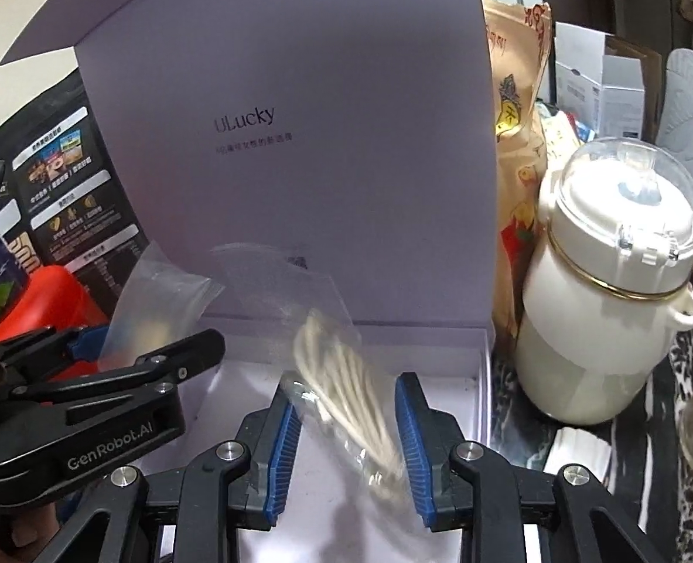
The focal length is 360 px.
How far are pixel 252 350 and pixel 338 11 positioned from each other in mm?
233

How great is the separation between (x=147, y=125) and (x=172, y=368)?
0.434 feet

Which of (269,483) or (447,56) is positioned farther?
(447,56)

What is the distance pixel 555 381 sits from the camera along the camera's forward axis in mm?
169

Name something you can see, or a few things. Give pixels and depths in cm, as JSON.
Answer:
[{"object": "orange snack bag", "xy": [521, 150], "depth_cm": 14.0}, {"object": "white domed jug", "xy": [608, 309], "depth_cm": 12.3}]

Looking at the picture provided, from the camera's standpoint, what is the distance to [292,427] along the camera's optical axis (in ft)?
0.310

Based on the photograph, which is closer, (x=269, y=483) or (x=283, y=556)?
(x=269, y=483)

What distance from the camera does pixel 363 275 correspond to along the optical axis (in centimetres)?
19.4

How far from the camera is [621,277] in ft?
0.368

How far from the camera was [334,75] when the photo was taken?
12.9cm

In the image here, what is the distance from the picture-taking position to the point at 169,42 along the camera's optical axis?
0.425 ft

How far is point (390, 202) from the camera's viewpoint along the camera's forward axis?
0.531ft

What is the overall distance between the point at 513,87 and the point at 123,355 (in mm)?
214

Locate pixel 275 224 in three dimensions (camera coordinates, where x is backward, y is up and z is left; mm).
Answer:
(-187, 30, 38)

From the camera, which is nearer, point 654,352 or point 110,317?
point 654,352

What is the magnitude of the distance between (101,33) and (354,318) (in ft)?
0.754

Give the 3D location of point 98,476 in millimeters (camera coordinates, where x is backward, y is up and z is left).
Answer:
(-76, -57, 73)

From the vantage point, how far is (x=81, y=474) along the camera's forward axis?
0.071 meters
